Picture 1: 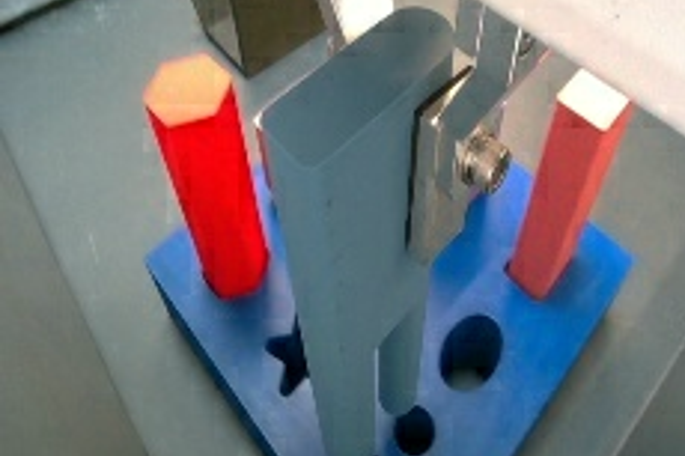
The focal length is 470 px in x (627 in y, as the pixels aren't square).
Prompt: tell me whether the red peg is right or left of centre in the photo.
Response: Left.

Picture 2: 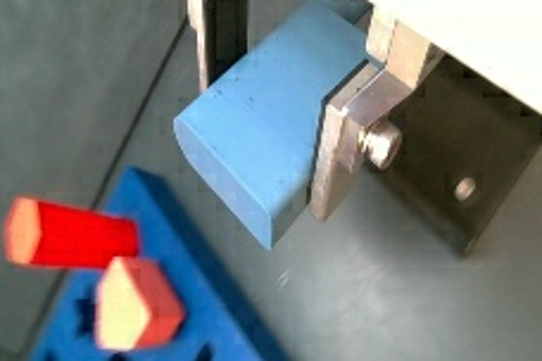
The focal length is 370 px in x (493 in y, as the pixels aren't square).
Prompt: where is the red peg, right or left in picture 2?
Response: Left.

